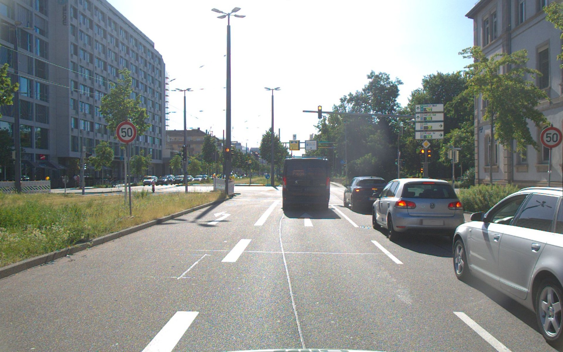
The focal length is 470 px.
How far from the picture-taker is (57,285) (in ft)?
21.1

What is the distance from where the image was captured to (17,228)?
10.0 metres

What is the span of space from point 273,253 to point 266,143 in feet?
196

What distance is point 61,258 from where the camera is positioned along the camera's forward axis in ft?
27.2

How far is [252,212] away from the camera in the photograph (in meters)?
18.9

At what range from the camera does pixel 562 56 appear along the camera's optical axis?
42.2 feet

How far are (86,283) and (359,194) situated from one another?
1477 cm

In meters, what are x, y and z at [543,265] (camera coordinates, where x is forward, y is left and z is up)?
(4.71, -2.56, -0.88)

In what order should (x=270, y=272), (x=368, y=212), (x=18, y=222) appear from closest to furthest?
(x=270, y=272), (x=18, y=222), (x=368, y=212)

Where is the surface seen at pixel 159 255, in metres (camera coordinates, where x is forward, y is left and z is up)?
(8.86, 2.36, -1.46)

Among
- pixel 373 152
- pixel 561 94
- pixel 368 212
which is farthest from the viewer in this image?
pixel 373 152

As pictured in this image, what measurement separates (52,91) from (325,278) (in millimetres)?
76199

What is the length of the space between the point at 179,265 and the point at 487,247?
4750 millimetres

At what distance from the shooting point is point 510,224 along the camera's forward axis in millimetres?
5933

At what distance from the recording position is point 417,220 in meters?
10.9

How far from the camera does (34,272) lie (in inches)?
284

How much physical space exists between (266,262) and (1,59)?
7.59 metres

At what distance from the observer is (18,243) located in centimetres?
861

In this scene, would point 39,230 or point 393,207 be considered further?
point 393,207

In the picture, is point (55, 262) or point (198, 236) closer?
point (55, 262)

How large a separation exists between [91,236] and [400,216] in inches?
274

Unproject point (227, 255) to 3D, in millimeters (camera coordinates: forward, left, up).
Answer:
(8784, 1076, -1465)
